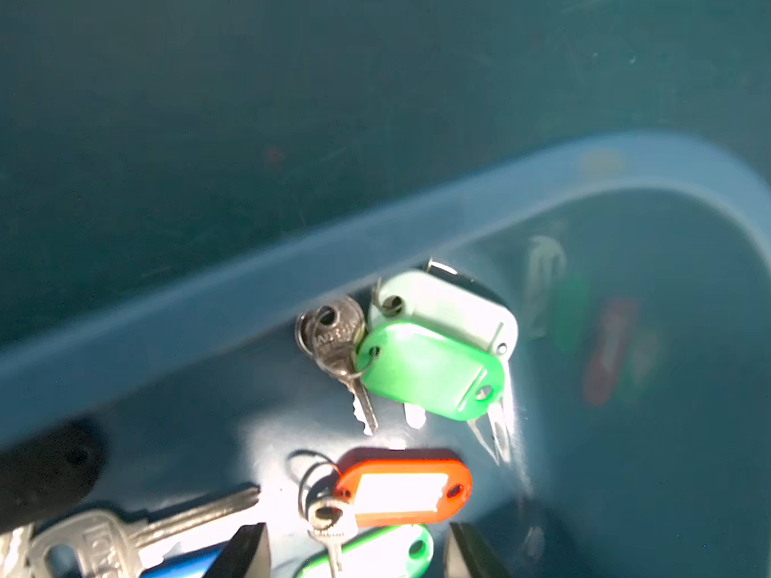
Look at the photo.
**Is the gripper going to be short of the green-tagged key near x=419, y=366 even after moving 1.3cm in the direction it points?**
yes

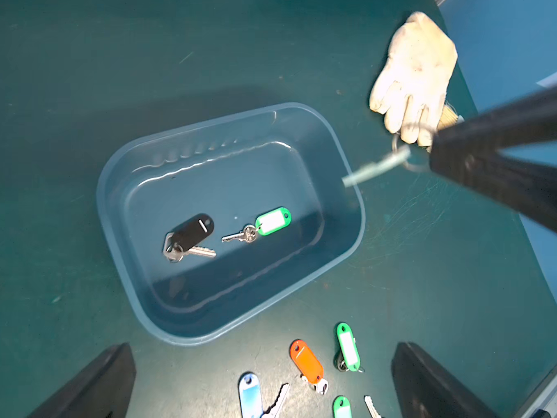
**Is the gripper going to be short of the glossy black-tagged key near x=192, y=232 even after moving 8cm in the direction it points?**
yes

